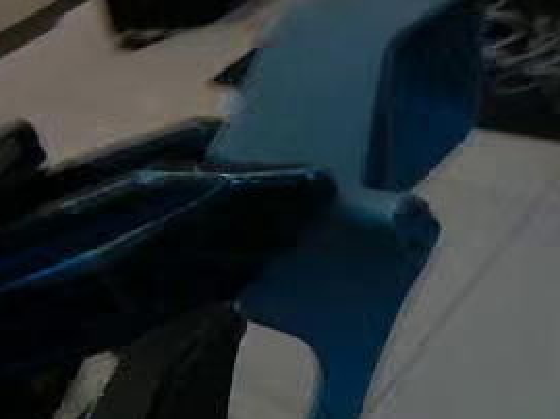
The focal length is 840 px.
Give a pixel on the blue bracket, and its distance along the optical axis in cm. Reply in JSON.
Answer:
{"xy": [355, 129], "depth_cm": 15.5}

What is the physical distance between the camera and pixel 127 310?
6.12 inches

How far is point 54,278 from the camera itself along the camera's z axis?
0.497 ft

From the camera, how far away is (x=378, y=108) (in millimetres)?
151

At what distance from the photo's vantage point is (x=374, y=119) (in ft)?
0.505

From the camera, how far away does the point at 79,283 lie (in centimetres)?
15.2
